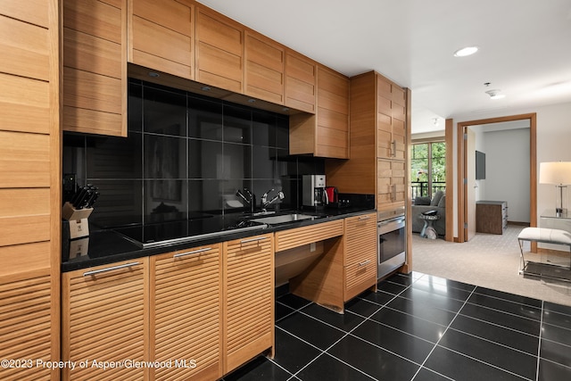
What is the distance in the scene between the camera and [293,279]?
2.89m

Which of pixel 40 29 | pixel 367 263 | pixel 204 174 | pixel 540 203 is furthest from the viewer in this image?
pixel 540 203

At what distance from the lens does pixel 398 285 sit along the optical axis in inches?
124

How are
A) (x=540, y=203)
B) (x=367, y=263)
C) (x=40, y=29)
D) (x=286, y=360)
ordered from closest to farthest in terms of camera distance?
(x=40, y=29), (x=286, y=360), (x=367, y=263), (x=540, y=203)

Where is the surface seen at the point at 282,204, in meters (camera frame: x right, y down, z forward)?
(-0.03, 0.15, 2.93)

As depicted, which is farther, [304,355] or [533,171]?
[533,171]

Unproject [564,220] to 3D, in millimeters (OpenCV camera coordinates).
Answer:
(3614, 393, 3578)

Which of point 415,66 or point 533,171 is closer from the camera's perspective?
point 415,66

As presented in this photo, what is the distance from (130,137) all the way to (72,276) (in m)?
1.06

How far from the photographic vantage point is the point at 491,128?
6.84 meters

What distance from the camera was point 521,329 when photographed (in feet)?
7.23

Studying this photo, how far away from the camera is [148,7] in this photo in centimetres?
157

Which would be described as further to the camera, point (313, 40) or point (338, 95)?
point (338, 95)

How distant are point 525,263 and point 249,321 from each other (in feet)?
13.7

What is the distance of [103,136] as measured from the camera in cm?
155

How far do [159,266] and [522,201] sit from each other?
8.68 metres

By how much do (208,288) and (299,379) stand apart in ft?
2.61

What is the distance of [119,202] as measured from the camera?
5.90 feet

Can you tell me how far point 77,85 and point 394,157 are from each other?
2977mm

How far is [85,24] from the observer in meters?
1.38

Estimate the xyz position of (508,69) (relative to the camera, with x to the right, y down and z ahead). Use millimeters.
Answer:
(2372, -1293, 2941)

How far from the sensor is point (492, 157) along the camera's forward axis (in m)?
7.30

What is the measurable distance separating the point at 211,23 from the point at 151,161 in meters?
1.02
